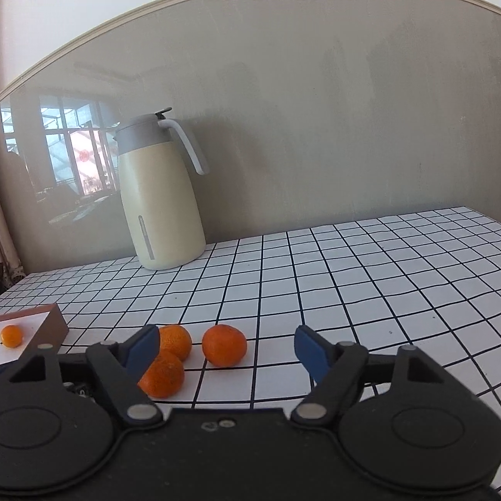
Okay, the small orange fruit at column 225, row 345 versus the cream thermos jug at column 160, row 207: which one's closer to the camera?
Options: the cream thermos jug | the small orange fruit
the small orange fruit
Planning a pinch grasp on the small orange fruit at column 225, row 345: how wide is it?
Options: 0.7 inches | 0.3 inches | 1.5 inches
1.5 inches
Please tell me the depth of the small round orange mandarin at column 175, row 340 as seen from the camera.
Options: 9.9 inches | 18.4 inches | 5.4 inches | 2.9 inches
9.9 inches
